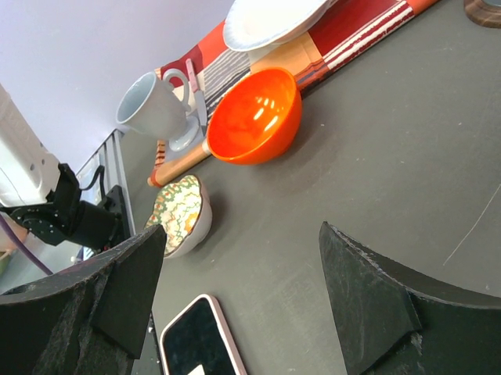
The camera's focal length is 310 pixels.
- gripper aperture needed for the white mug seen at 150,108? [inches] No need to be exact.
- Best guess: 4 inches.
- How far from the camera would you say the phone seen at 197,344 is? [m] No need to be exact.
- Estimated at 0.28 metres.
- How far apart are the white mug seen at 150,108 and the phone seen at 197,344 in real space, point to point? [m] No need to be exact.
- Close to 0.29 metres.
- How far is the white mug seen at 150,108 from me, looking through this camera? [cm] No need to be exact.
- I'd say 40 centimetres.
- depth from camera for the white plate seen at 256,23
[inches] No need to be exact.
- Roughly 18 inches from the viewpoint.
